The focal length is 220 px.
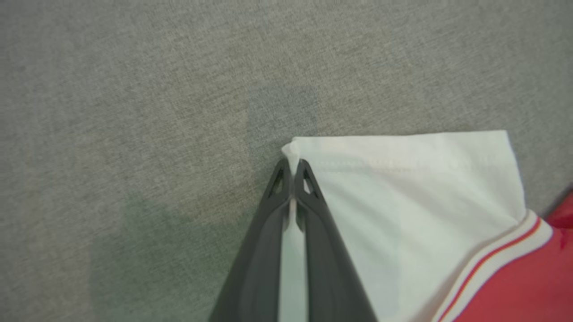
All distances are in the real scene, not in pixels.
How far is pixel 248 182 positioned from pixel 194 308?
63 mm

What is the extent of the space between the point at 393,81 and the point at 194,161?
106 mm

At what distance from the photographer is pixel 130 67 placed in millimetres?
99

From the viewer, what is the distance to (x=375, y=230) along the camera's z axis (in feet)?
0.352

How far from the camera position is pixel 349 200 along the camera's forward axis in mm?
107

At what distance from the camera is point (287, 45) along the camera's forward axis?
0.351ft

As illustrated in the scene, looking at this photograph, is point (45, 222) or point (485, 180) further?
point (485, 180)

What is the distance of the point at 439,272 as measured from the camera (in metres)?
0.109

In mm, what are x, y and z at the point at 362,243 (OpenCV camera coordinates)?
(38, 44, 107)

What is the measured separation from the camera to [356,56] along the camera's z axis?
11.0 centimetres

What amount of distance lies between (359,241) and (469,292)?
67mm

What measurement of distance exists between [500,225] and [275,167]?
125 millimetres

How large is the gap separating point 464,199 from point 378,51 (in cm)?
8.9

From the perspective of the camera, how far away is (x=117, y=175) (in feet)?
0.313

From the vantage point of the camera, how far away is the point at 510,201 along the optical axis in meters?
0.113

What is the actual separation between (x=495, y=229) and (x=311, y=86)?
123mm

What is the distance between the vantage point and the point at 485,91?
0.118 metres

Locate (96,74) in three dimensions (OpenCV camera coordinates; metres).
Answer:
(-0.088, -0.037, 0.098)

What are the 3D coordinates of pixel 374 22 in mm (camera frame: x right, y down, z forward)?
(47, -69, 113)
